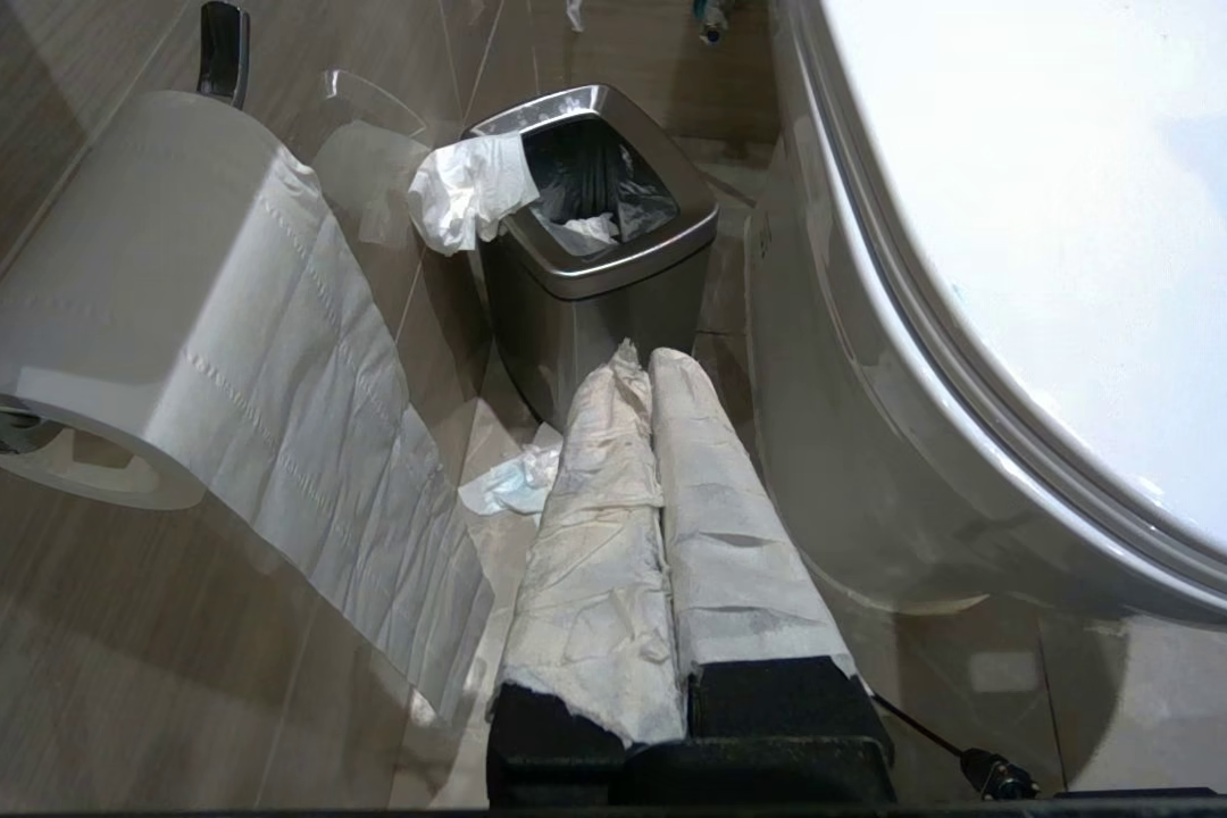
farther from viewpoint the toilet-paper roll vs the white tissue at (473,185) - The white tissue.
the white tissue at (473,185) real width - 10.4 centimetres.
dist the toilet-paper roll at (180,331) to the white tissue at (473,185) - 48.7 centimetres.
